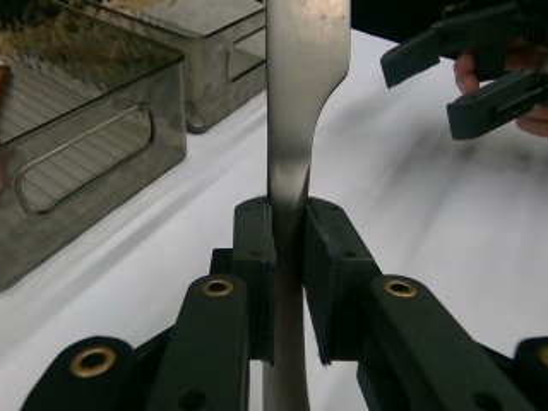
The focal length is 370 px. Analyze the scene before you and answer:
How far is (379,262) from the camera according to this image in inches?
8.91

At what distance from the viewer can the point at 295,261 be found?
10.6cm

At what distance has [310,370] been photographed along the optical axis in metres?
0.18

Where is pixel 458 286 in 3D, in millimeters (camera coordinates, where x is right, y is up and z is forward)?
(107, -47, 222)

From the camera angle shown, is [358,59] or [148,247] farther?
[358,59]

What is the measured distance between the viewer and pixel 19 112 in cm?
28.1

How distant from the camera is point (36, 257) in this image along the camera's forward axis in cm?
18.8

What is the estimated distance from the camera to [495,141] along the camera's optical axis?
334 millimetres

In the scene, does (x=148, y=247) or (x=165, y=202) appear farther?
(x=165, y=202)

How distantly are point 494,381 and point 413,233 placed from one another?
0.676 feet

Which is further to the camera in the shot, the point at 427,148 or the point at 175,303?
the point at 427,148

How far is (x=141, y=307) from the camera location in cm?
18.6

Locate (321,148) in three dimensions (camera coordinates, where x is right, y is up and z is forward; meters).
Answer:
(0.037, 0.046, 0.297)

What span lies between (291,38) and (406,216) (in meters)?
0.19

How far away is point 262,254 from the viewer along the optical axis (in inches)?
3.05

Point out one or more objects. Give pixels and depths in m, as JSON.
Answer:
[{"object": "knife", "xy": [300, 103], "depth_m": 0.102}]

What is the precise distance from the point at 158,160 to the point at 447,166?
221 mm

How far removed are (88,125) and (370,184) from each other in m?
0.19
